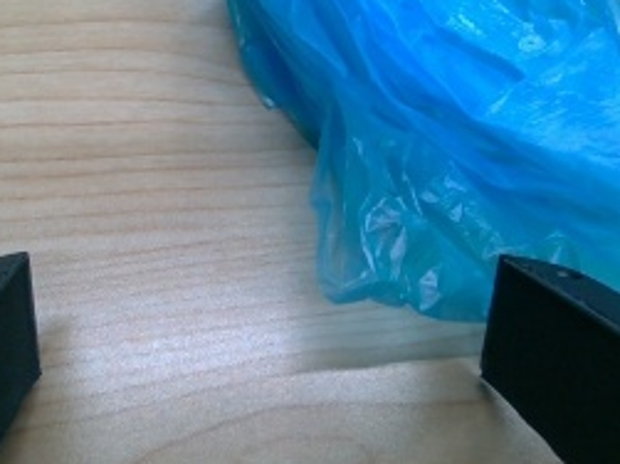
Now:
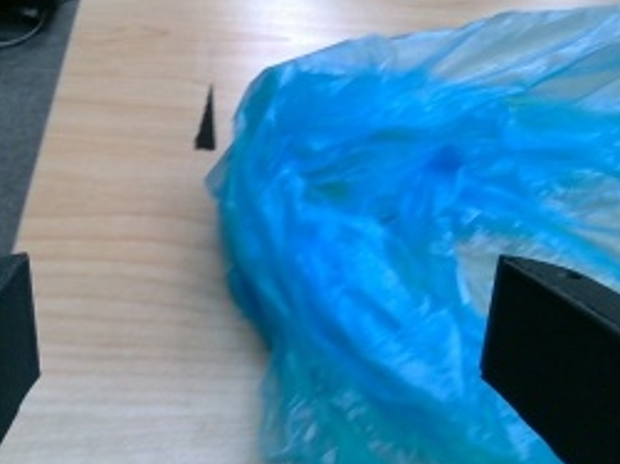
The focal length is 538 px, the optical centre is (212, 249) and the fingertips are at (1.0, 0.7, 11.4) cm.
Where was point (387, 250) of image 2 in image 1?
out of view
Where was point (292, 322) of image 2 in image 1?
[351, 86]
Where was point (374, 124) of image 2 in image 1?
out of view
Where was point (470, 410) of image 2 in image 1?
out of view
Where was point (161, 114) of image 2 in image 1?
out of view
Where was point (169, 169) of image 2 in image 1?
out of view
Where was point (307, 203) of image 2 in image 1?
out of view
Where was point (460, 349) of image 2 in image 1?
out of view
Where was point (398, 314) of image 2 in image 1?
[518, 57]
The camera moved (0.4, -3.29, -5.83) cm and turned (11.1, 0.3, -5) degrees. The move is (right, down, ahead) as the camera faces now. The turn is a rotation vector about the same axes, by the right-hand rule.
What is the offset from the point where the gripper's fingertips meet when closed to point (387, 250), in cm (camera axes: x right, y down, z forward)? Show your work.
Match in image 1: out of view, so can't triangulate
Estimated depth ≈ 19.3 cm
Right of the camera = (x - centre x) × depth / focal length = (387 - 212) × 19.3 / 538 = 6.3 cm
Down from the camera = (y - centre y) × depth / focal length = (250 - 249) × 19.3 / 538 = 0.0 cm
From the fingertips = (right, down, depth) - fingertips = (6.3, 0.0, 19.3) - (1.0, 0.7, 11.4) = (5.3, -0.7, 7.9) cm
Is that point where the fingertips would close? no
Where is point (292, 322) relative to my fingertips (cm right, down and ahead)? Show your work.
Match in image 1: (351, 86)
Lens distortion: small
Without the rotation = (351, 86) rotated by (-11.1, -0.3, 5) degrees = (352, 207)
Parallax in y = 207 - 322 = -115 px
Pixels from centre = 207 - 249 = -42 px
Depth = (focal length × move down - pixels from centre × move ahead) / parallax = (538 × (-3.29) - (-42) × (-5.83)) / (-115) = (-1770.02 - 244.86) / (-115) = -2014.88 / (-115) = 17.5 cm
Right of the camera = (x - centre x) × depth / focal length = (292 - 212) × 17.5 / 538 = 2.6 cm
Down from the camera = (y - centre y) × depth / focal length = (322 - 249) × 17.5 / 538 = 2.4 cm
From the fingertips = (right, down, depth) - fingertips = (2.6, 2.4, 17.5) - (1.0, 0.7, 11.4) = (1.6, 1.7, 6.1) cm
Is that point where the fingertips would close? no
